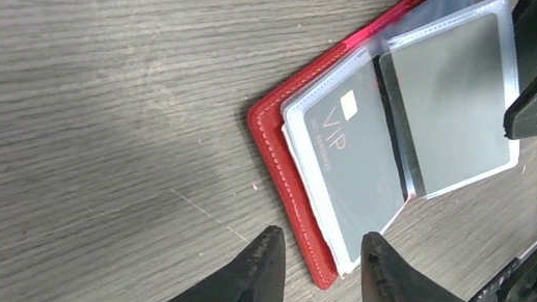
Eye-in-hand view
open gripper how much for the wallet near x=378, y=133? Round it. around 12 centimetres
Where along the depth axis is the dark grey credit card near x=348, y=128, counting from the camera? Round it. around 19 centimetres
